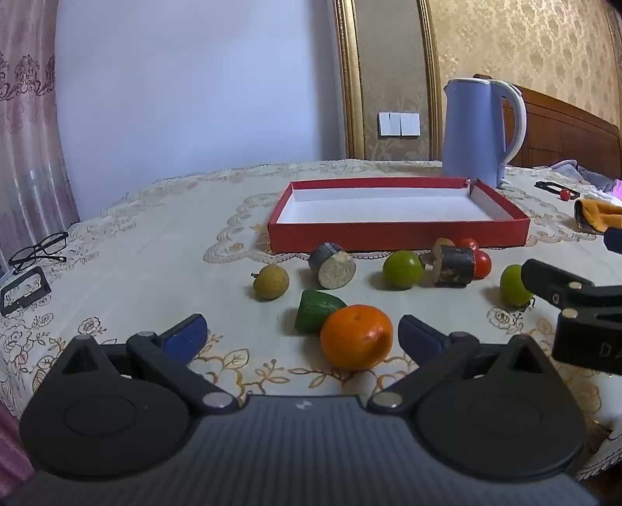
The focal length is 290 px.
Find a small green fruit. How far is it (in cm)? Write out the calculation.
Pixel: (271, 283)
Edge pixels: (255, 291), (286, 272)
Size in pixels = sqrt((286 - 255)**2 + (291 - 272)**2) = 36 px
True size ~ 3.0 cm
Depth = focal length * true size / size in pixels = 290 * 3.0 / 36 = 24.2 cm
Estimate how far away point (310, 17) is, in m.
0.863
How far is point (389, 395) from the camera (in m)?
0.062
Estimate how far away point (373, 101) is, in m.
0.951
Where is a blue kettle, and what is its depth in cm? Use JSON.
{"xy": [476, 151], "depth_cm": 48.8}
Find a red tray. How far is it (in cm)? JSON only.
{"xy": [357, 213], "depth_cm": 40.2}
